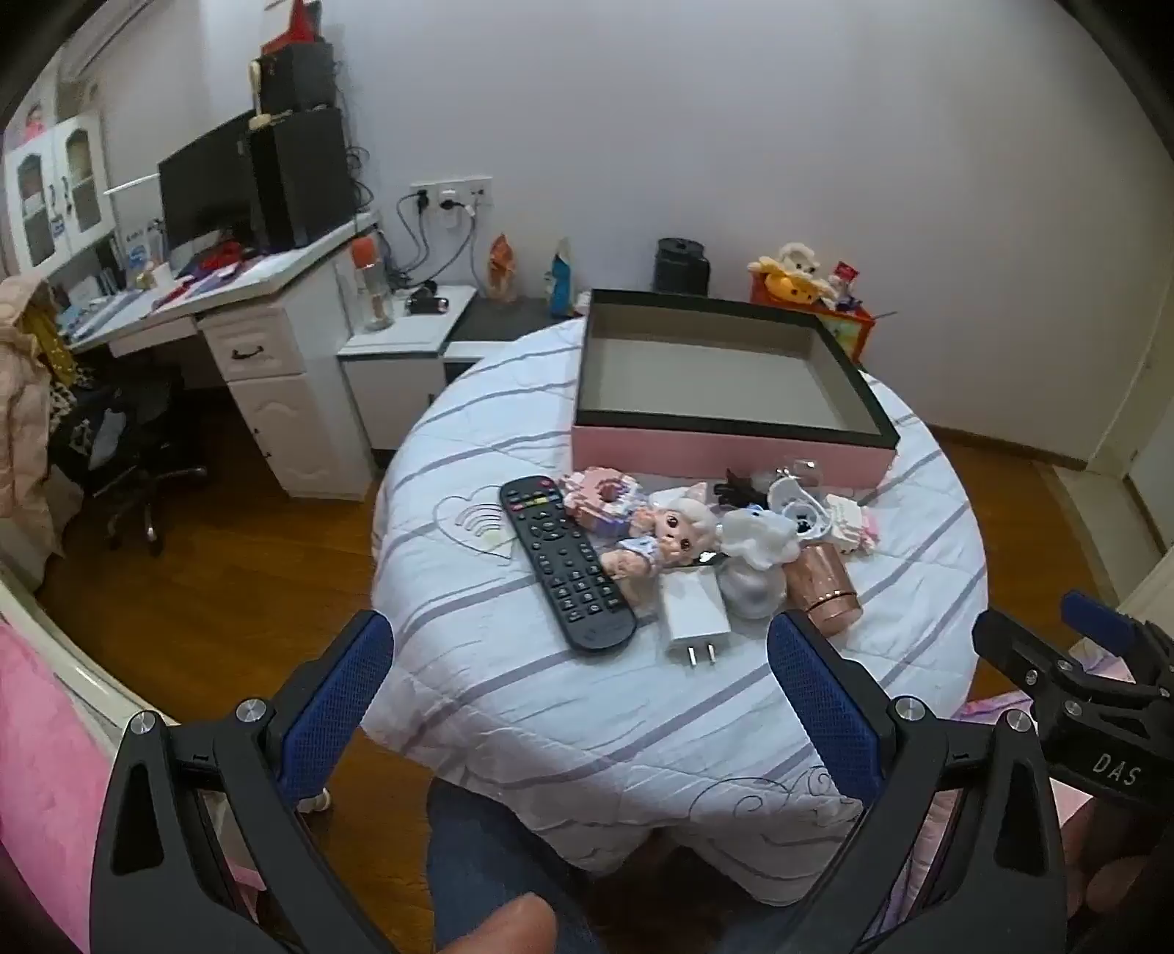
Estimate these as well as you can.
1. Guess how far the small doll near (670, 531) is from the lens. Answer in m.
It's about 0.271 m away.
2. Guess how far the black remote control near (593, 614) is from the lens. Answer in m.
It's about 0.262 m away.
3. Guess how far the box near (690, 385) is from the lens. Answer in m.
It's about 0.443 m away.
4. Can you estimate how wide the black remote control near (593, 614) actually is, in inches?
Looks like 1.7 in.
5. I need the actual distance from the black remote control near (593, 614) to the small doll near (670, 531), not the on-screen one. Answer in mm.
About 68 mm.
